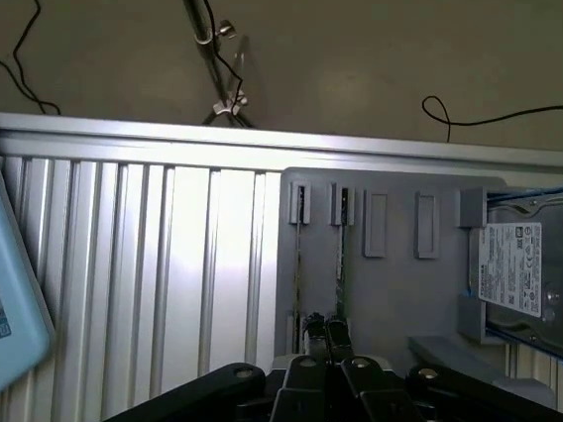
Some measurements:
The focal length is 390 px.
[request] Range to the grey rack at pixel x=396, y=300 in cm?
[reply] Around 33.4 cm.
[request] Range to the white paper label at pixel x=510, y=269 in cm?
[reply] Around 27.4 cm.
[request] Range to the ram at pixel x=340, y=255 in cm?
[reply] Around 32.8 cm.
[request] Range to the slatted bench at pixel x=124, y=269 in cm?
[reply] Around 33.5 cm.
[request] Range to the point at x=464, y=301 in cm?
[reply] Around 32.6 cm.
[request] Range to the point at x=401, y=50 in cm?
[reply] Around 124.1 cm.
